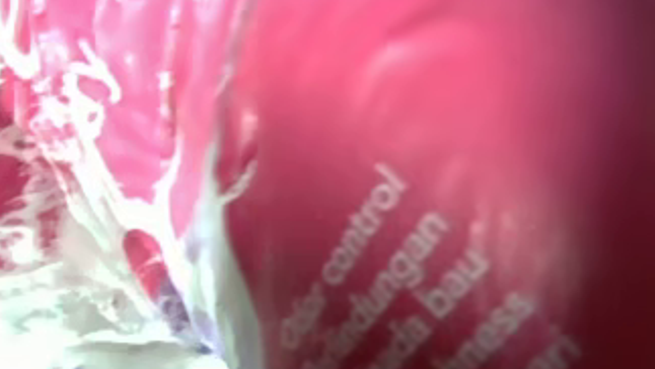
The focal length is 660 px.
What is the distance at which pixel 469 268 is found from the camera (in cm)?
6.1

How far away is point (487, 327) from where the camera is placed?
60 mm

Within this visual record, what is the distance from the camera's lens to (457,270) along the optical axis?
2.42 inches

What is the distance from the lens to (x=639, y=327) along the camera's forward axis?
0.06m

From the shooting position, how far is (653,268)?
5.6 centimetres

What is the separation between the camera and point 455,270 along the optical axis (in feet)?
0.20

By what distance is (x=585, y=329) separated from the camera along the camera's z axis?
0.188 ft

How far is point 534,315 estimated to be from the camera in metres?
0.06
